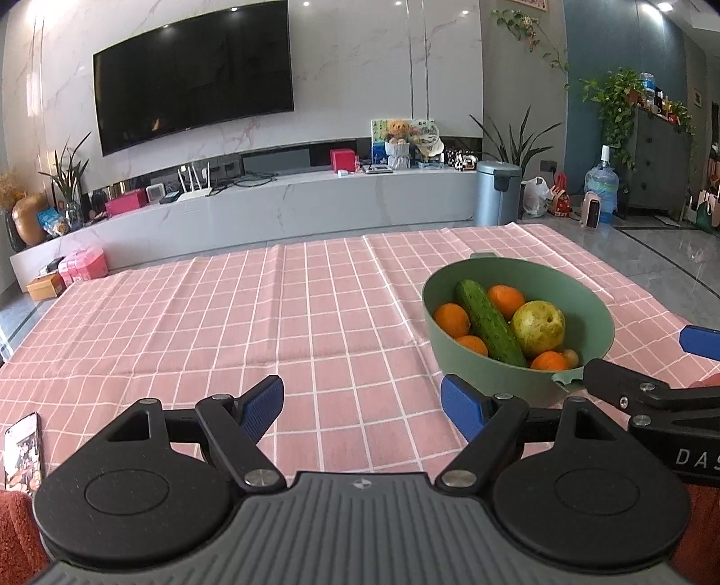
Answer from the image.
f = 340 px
Prompt: For this image, determine the depth of the cucumber @ (488, 322). [metres]
Response: In this image, the depth of the cucumber @ (488, 322) is roughly 0.32 metres.

Prompt: What is the distance between the camera and the bowl @ (599, 324) (metres)?
Response: The scene depth at the bowl @ (599, 324) is 0.28 metres.

Prompt: What depth would a depth sensor at the camera report for the point at (420, 112) (metres)?
Response: The estimated depth of the point at (420, 112) from the camera is 1.78 metres.

